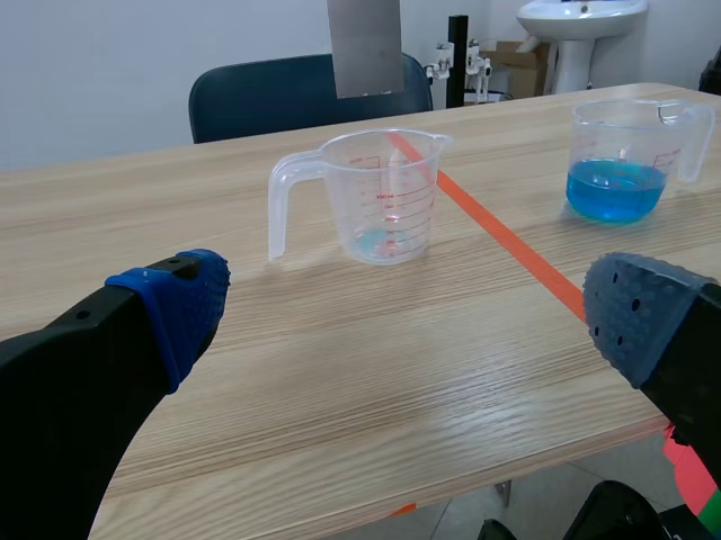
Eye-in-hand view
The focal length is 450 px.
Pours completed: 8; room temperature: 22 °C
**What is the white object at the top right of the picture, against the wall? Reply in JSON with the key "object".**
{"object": "sink"}

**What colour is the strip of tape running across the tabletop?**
Orange-red

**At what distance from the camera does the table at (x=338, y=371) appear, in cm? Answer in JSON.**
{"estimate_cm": 26.4}

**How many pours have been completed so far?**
So far, 8 pours have been completed.

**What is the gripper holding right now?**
Nothing

